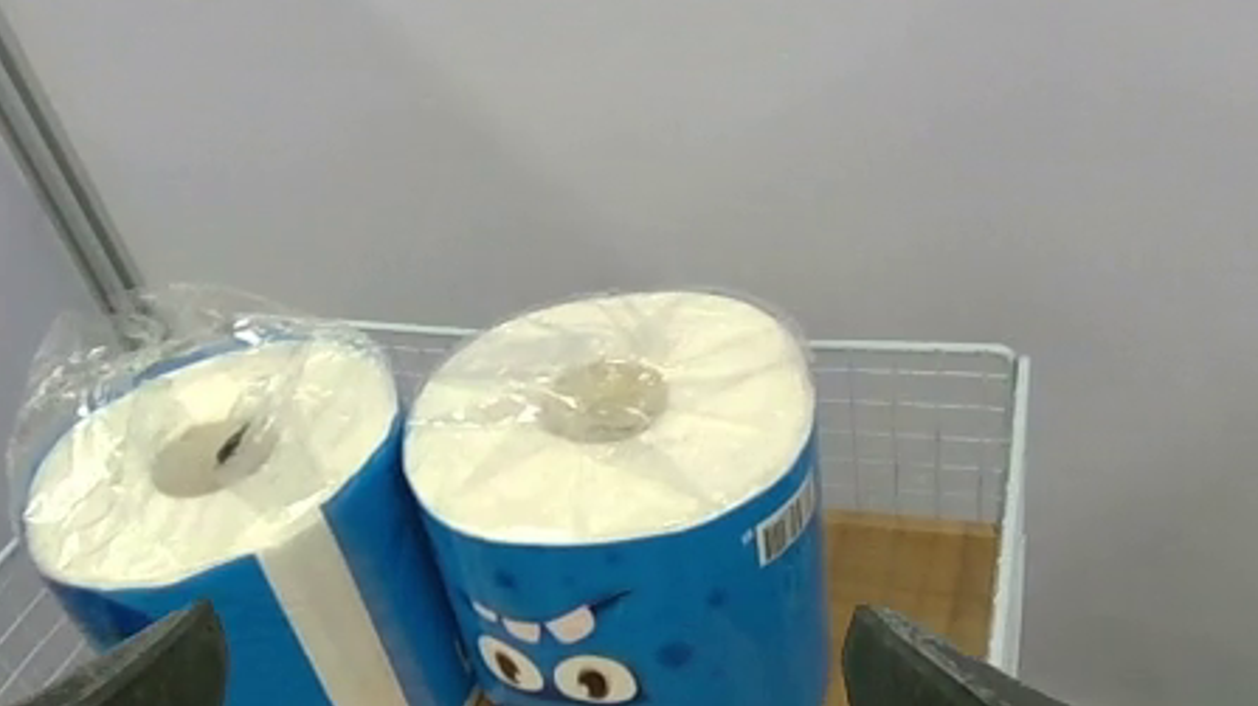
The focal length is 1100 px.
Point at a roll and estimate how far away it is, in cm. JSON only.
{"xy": [612, 459], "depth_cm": 26.6}
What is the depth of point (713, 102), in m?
0.576
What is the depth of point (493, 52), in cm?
60.9
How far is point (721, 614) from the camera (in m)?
0.264
